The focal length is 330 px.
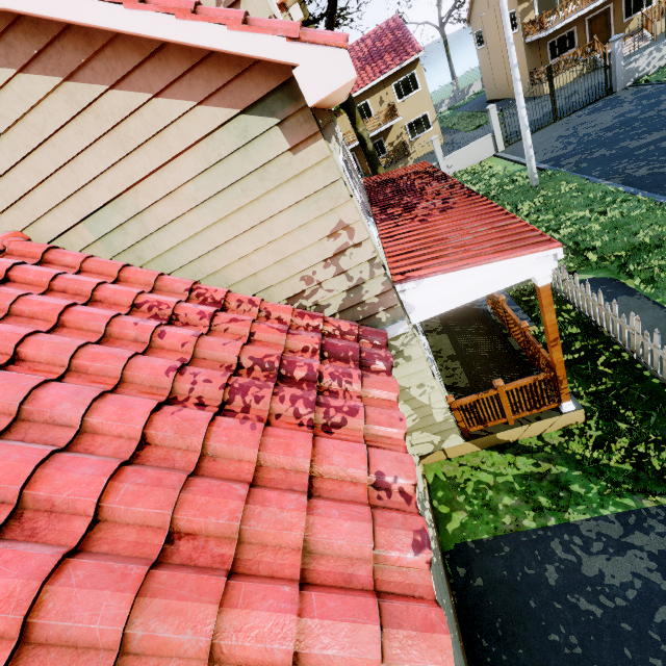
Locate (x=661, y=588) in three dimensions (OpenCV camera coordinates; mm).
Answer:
(3874, 3015, 3930)

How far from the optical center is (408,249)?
5.22 m

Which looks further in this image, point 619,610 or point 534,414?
point 534,414

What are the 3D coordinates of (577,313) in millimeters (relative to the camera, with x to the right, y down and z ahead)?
(5717, -451, 7801)

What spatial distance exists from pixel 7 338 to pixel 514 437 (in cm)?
702

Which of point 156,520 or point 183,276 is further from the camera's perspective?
point 183,276

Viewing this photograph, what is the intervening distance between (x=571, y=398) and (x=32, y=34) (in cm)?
835

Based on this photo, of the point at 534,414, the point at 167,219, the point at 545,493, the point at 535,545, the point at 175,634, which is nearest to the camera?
the point at 175,634

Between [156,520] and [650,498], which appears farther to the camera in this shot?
[650,498]

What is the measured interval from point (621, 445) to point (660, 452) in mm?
437

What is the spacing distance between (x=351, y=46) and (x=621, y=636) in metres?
37.8

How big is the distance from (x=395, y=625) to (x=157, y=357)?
2.77 m

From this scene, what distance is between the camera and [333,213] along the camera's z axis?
12.7ft

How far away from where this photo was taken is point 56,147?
355 cm

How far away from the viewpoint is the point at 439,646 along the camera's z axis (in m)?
1.88

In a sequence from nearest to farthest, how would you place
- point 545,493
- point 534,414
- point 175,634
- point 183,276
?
point 175,634 < point 183,276 < point 545,493 < point 534,414

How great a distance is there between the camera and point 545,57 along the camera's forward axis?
25.3 metres

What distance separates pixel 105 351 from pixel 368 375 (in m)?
2.55

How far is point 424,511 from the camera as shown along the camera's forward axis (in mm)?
5074

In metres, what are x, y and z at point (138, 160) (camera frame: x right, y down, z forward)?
(-2.10, -1.86, 3.61)

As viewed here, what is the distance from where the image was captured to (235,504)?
2174 mm

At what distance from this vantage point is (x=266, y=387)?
309cm

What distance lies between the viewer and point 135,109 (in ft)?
11.0
